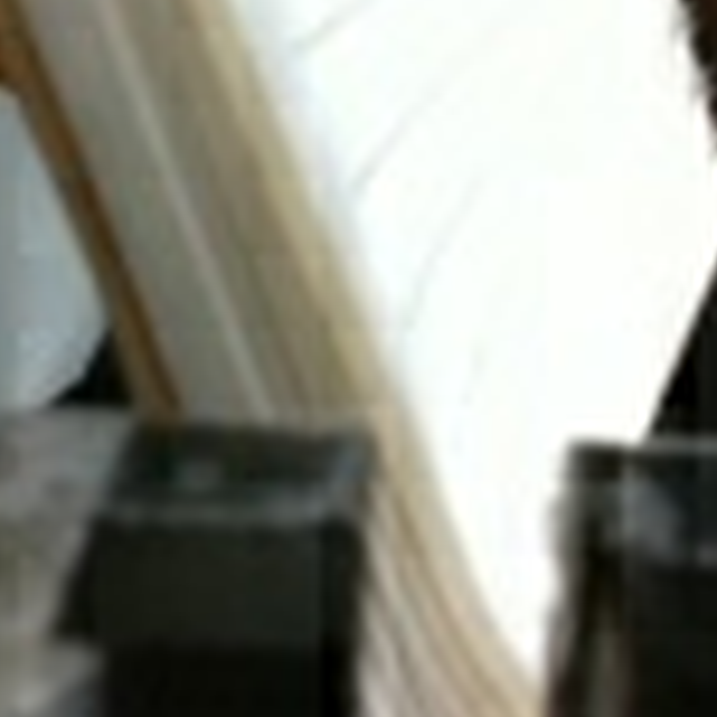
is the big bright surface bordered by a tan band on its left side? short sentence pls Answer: Yes, a tan band runs along its left side.
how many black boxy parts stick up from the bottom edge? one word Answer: Two
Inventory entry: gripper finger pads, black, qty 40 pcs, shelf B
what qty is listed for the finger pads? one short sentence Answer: The listed quantity is 40 pcs.
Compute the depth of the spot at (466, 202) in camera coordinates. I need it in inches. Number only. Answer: 4.0
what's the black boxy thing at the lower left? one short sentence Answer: It looks like one of the gripper's own fingers.
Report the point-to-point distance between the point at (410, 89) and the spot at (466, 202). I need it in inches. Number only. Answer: 0.4
